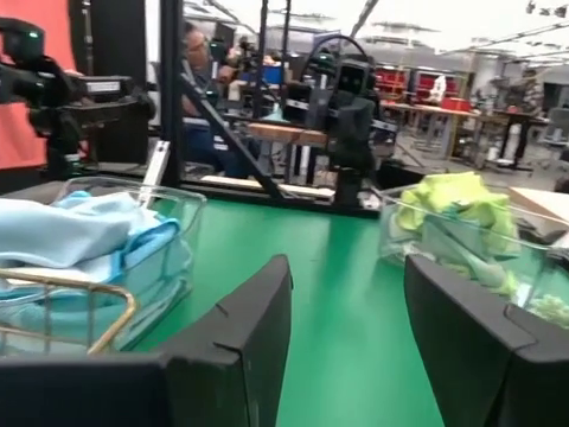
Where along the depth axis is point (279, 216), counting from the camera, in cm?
Roughly 73.0 cm.
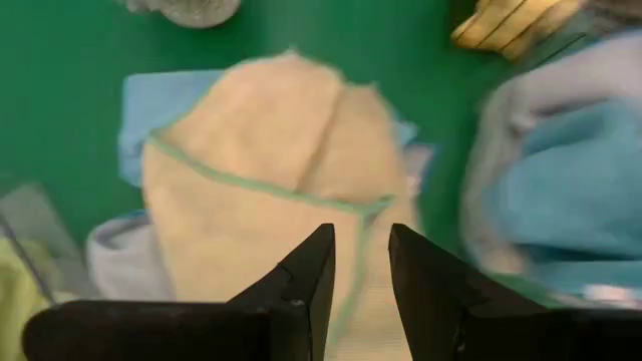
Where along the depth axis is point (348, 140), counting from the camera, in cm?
Roughly 29.1 cm.
